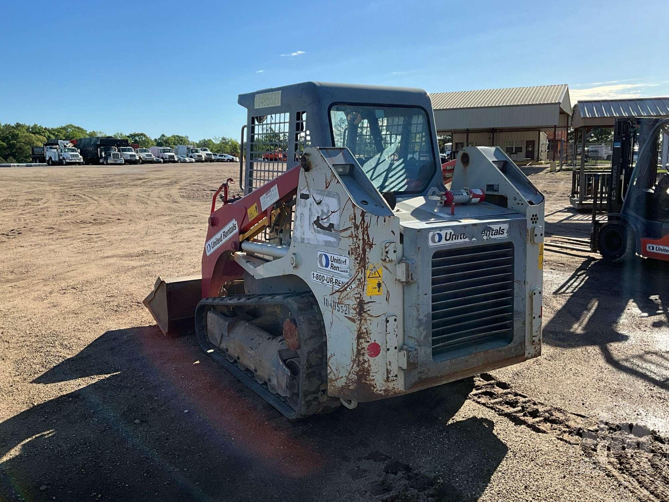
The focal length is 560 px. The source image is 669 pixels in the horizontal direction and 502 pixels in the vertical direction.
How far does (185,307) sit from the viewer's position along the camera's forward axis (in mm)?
6715

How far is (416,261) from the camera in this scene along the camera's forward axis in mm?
3717

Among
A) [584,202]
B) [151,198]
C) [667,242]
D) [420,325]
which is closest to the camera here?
[420,325]

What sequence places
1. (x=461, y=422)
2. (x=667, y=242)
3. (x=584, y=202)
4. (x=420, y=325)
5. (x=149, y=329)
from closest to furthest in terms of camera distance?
(x=420, y=325), (x=461, y=422), (x=149, y=329), (x=667, y=242), (x=584, y=202)

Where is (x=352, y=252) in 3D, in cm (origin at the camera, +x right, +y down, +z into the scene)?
(12, 1, 372)

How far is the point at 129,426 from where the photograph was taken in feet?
14.9

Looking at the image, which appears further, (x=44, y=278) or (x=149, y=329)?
(x=44, y=278)

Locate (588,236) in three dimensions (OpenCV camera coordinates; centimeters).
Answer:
(594, -33, 1319)

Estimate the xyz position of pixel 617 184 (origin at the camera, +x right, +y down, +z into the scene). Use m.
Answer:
(5.42, -1.28, 10.80)

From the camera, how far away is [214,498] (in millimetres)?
3543

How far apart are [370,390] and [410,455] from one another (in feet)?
1.98

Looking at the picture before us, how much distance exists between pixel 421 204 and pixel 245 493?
2.44 m

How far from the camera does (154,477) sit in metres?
3.79

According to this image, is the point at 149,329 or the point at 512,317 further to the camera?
the point at 149,329

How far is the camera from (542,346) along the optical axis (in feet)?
19.3

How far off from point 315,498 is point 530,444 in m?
1.67

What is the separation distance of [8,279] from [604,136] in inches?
2144

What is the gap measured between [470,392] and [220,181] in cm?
2174

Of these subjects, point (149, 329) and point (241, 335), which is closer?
point (241, 335)

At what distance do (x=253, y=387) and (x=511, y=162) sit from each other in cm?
292

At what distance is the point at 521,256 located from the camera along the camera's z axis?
4.23 meters

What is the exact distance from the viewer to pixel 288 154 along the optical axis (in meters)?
5.13

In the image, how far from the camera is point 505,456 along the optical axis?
3.96 m
